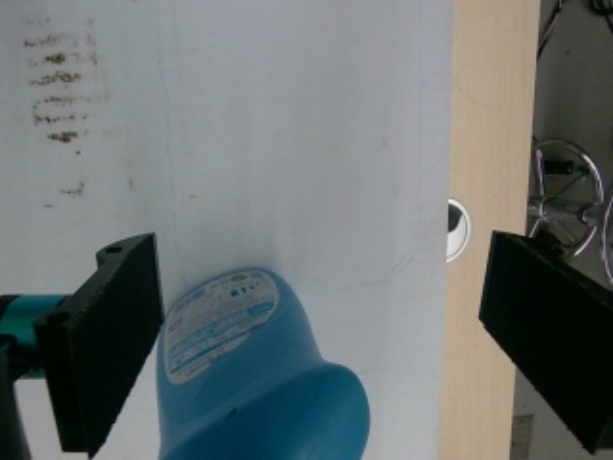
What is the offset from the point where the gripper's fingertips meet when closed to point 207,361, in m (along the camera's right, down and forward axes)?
(-0.044, 0.051, 0.067)

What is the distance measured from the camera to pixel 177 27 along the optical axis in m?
0.252

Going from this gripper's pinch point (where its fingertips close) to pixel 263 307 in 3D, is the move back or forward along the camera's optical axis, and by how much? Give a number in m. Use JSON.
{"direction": "forward", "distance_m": 0.109}

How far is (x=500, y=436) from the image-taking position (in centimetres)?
41.3

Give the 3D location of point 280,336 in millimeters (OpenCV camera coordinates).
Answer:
(-12, 49, 192)

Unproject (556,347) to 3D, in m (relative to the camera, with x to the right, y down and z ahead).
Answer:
(0.048, 0.023, 0.084)

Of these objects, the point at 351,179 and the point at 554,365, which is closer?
the point at 554,365

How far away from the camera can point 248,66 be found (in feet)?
0.881

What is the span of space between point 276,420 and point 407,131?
0.768 feet

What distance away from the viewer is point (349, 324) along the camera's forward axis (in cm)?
32.6

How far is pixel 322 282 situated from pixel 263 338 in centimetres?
12.8

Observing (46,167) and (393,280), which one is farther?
(393,280)

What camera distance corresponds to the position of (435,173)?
32.2 cm

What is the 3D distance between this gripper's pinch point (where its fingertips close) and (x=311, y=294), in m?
0.204

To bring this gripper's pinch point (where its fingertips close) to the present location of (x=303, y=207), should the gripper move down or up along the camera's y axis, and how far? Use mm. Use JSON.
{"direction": "up", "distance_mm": 22}

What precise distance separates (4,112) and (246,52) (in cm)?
15.1

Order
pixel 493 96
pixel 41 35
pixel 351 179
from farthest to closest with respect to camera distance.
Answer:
1. pixel 493 96
2. pixel 351 179
3. pixel 41 35

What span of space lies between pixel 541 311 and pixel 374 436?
0.307 m

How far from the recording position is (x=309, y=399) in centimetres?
14.4

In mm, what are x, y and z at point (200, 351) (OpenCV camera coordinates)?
(-50, 57, 192)

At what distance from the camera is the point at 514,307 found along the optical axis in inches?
3.82

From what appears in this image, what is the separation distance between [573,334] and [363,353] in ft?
0.874

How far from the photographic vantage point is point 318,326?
31.9cm

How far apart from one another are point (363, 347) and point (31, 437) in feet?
0.805

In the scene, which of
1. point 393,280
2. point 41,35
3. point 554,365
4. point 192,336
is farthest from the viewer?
point 393,280

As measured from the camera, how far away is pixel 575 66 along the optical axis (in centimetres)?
138.7

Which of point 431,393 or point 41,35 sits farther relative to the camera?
point 431,393
